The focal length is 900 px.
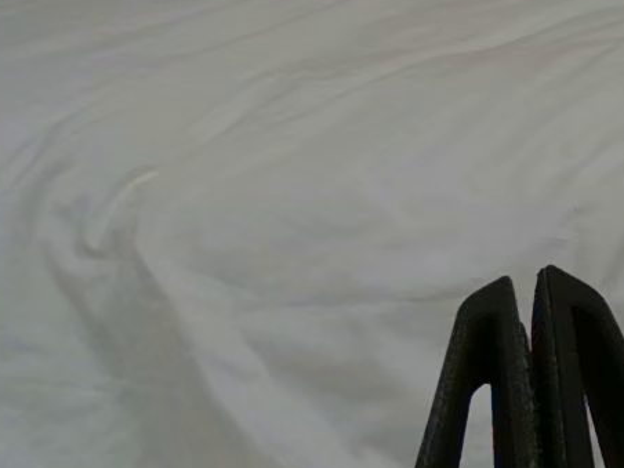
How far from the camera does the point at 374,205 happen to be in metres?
0.49

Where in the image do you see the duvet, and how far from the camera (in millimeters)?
(184, 293), 497 millimeters

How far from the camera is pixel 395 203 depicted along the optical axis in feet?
1.60

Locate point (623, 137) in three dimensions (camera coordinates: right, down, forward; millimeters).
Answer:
(174, -54, 484)

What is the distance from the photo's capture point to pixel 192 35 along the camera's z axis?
73.5cm

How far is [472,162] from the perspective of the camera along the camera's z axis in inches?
19.45

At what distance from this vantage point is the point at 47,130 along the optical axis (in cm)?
58.8

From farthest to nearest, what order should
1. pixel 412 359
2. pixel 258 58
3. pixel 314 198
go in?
pixel 258 58
pixel 314 198
pixel 412 359

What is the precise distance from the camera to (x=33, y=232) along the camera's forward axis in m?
0.54

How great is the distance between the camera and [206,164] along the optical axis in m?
0.54

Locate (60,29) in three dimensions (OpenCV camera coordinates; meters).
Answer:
(-0.192, -0.157, 0.762)

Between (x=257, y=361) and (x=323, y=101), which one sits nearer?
(x=257, y=361)

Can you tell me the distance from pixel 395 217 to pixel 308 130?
0.324ft

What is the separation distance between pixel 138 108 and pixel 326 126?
12.8 cm

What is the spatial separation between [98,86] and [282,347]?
0.26 m

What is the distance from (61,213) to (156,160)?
0.202 ft

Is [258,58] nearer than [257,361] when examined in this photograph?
No

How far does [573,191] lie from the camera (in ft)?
1.51
